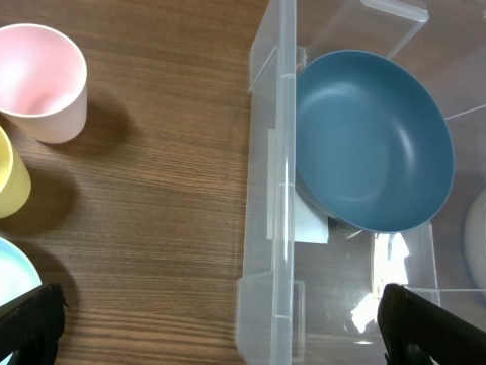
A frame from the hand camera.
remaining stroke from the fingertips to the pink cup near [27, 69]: 21.9 centimeters
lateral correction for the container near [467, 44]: Right
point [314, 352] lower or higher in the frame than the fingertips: Lower
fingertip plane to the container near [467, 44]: 32.8 centimeters
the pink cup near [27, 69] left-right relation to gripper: Left
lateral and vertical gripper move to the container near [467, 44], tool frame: Right by 27.4 centimeters, up by 5.2 centimeters
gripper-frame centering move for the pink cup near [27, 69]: Left by 16.5 centimeters, up by 3.7 centimeters
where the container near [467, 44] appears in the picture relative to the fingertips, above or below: Above
